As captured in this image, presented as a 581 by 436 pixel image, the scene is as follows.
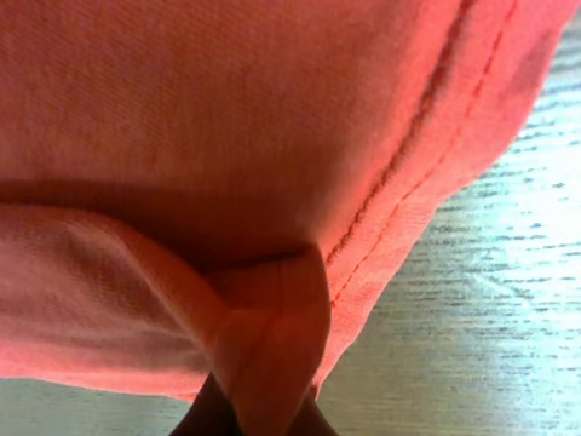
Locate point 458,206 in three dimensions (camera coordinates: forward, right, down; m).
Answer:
(0.075, 0.030, -0.002)

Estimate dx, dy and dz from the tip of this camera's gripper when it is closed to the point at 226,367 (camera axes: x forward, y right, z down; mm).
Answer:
(-28, -2, -9)

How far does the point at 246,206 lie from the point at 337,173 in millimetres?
17

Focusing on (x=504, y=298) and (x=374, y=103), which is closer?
(x=374, y=103)

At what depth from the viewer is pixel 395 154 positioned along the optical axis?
2.49 inches

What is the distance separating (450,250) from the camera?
0.08 m

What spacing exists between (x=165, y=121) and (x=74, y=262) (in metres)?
0.04

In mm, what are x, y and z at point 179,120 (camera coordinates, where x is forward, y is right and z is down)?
(62, -18, -16)

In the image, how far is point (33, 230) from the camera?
0.239ft

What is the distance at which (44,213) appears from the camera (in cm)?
7.3

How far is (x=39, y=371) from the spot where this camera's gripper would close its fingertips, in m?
0.07

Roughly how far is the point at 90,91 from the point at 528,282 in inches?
3.51

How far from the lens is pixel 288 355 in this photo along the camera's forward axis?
6.7 centimetres

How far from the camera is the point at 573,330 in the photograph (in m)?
0.09

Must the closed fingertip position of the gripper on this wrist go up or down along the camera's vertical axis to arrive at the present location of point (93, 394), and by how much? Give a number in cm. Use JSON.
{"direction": "down", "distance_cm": 2.7}

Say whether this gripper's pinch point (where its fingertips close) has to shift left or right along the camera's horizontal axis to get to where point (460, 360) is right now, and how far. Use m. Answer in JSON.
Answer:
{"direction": "right", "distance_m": 0.050}

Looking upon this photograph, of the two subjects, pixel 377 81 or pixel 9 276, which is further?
pixel 9 276

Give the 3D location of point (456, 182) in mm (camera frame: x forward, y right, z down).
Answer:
(68, 27, -6)

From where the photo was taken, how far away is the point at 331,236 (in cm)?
7.3

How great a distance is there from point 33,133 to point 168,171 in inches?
1.01

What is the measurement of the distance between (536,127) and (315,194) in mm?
36

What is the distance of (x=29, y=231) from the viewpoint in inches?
2.87

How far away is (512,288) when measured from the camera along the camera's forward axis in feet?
0.28

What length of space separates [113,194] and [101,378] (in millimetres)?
64
